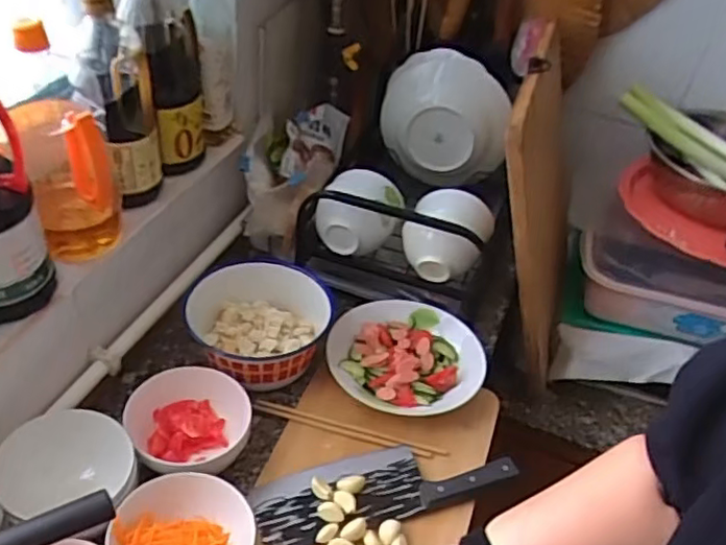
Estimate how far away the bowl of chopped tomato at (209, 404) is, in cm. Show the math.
Edge pixels: (122, 419), (252, 419)
Physical size ≈ 14.4 cm
Apparent size = 252 - 122 = 130 px
Focal length ≈ 670 px
Distance from the camera = focal length * physical size / apparent size = 670 * 14.4 / 130 = 74.2 cm
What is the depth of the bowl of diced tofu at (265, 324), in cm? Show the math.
Edge pixels: (183, 316), (333, 316)
Physical size ≈ 18.7 cm
Apparent size = 333 - 183 = 150 px
Distance from the camera = focal length * physical size / apparent size = 670 * 18.7 / 150 = 83.5 cm
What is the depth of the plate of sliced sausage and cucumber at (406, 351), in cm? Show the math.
Edge pixels: (325, 358), (486, 358)
Physical size ≈ 19.6 cm
Apparent size = 486 - 325 = 161 px
Distance from the camera = focal length * physical size / apparent size = 670 * 19.6 / 161 = 81.6 cm
